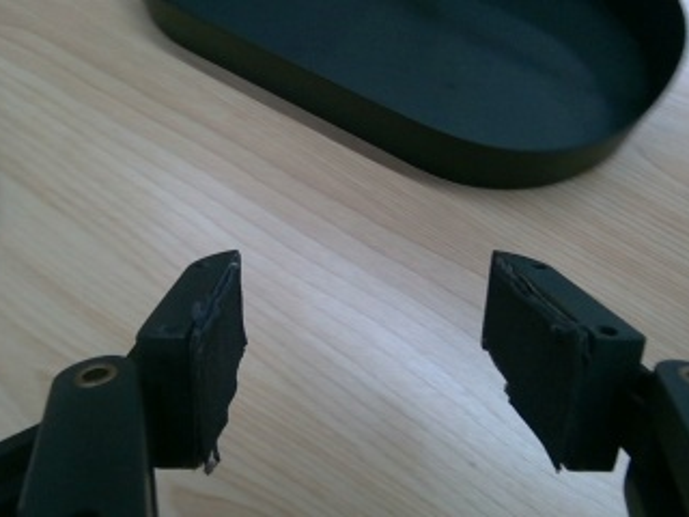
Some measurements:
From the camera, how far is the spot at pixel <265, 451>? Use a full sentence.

The range from the camera to the spot at pixel <265, 451> is 17.1 cm.

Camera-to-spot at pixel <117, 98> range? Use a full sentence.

The range from the camera to the spot at pixel <117, 98> is 23.9 cm.

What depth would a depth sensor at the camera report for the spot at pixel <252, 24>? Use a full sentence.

The z-distance from the camera to the spot at pixel <252, 24> is 25.7 cm.

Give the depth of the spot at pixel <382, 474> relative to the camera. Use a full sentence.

The spot at pixel <382, 474> appears at a camera distance of 16.8 cm.

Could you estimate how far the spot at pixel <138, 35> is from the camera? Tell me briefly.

The depth of the spot at pixel <138, 35> is 25.7 cm.

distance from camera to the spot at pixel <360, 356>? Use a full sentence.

The spot at pixel <360, 356> lies at roughly 18.4 cm from the camera.

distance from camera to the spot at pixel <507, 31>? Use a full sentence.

The photo places the spot at pixel <507, 31> at a depth of 25.1 cm.

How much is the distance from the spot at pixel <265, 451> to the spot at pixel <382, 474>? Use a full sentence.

The Euclidean distance from the spot at pixel <265, 451> to the spot at pixel <382, 474> measures 4.3 cm.

